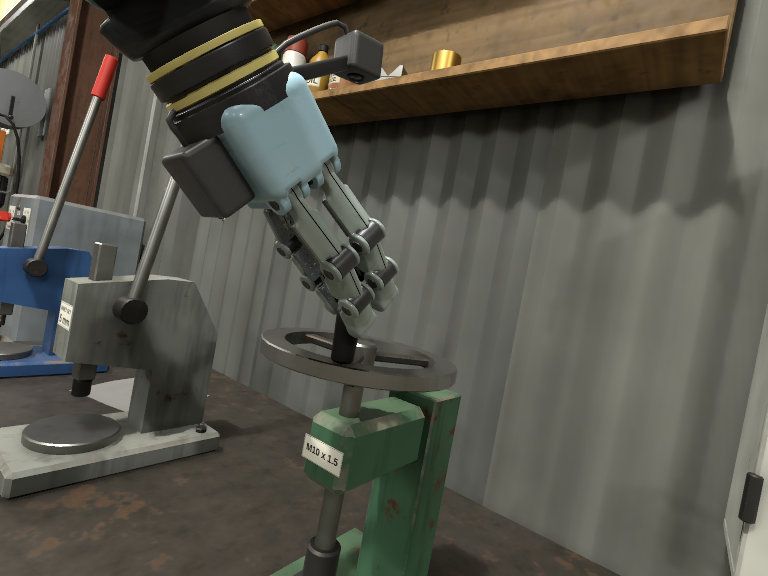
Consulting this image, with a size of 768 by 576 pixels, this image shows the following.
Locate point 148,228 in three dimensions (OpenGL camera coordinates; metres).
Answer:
(-1.005, 0.254, -1.779)

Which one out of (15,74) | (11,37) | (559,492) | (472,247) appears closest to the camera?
(559,492)

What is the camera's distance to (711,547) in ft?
1.96

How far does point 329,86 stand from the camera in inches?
38.48

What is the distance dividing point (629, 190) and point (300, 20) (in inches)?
41.23

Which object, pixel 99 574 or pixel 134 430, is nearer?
pixel 99 574

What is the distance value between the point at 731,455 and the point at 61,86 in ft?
8.99

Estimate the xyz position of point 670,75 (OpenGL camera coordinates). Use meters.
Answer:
(0.439, 0.326, -0.639)

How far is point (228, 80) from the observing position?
188mm

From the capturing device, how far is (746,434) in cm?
53.9

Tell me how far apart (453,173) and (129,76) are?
6.479 ft

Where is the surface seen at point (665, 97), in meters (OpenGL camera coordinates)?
(0.464, 0.314, -0.688)

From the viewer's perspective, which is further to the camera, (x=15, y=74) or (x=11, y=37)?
(x=11, y=37)

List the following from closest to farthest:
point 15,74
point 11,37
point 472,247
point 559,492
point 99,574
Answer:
point 99,574
point 559,492
point 472,247
point 15,74
point 11,37

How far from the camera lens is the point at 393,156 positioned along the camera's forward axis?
102.5cm

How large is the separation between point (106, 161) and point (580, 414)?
238.2 centimetres

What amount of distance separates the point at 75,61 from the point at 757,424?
2.78m

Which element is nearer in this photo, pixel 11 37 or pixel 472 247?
pixel 472 247

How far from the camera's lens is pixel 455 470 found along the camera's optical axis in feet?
2.80

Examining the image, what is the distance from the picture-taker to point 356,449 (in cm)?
34.0

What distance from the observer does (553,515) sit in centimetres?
72.2

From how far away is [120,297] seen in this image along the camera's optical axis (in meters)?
0.62

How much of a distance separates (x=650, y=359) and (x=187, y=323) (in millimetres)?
765
